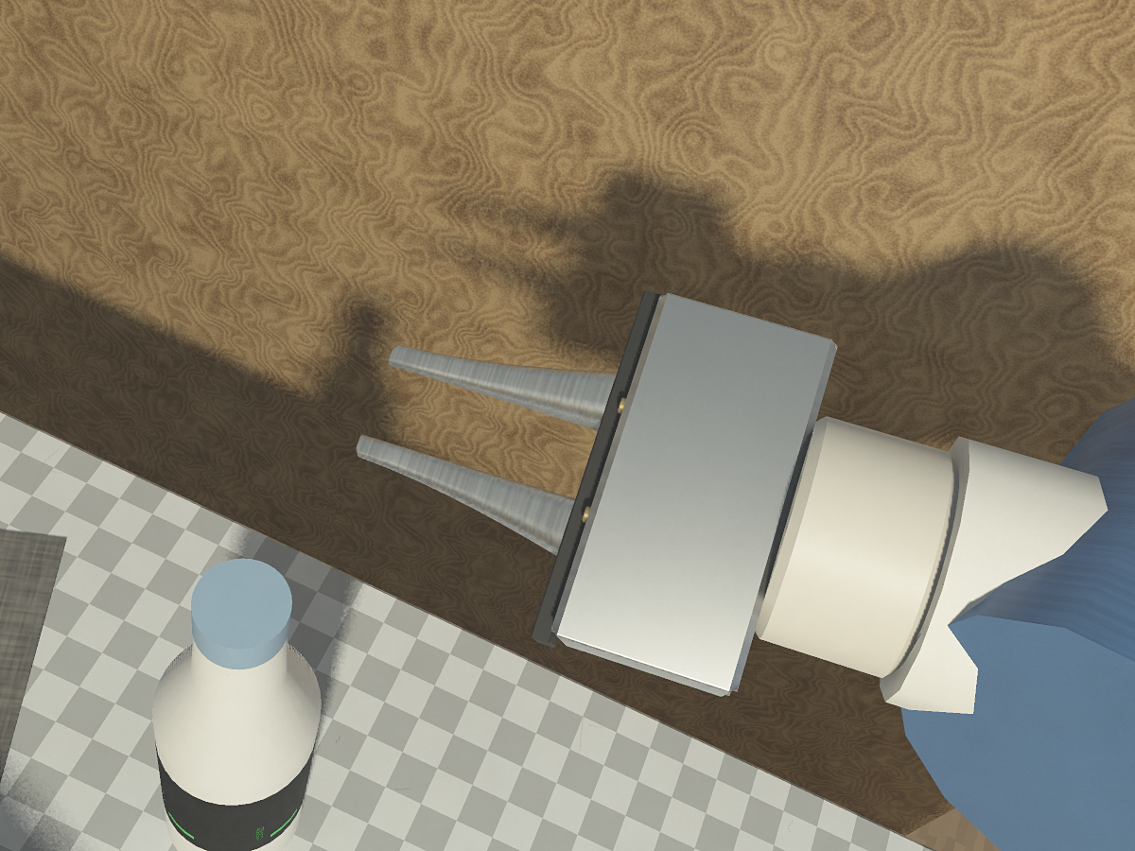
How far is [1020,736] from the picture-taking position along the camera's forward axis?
330 millimetres

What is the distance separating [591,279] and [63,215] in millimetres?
398

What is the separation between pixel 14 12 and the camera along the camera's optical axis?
28.50 inches

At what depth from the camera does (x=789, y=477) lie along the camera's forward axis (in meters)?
0.352

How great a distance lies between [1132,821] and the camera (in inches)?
12.53

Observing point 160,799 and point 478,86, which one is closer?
point 160,799

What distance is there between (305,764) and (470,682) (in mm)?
162

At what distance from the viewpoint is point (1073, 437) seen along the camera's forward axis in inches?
26.49

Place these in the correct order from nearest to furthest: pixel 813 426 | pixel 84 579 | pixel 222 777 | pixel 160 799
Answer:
pixel 813 426, pixel 222 777, pixel 160 799, pixel 84 579

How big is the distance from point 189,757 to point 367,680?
18.5 centimetres

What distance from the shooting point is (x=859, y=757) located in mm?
1044

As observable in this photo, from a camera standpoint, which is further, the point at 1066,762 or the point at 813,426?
the point at 813,426

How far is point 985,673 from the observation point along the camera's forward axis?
326 millimetres

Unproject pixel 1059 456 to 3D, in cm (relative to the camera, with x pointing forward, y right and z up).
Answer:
(68.8, 27.3, -1.7)

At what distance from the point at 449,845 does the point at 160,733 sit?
0.621 feet

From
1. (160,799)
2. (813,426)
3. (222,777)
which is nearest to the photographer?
(813,426)

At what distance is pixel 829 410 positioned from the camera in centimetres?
72.9

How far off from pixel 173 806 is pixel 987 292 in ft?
1.457

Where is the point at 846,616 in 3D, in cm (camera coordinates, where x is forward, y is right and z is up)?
(33.8, 7.6, -5.2)

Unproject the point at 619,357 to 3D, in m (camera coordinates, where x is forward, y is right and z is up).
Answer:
(0.762, 0.032, 0.042)

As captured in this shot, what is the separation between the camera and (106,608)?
604 millimetres

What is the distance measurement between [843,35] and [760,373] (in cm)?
24.6
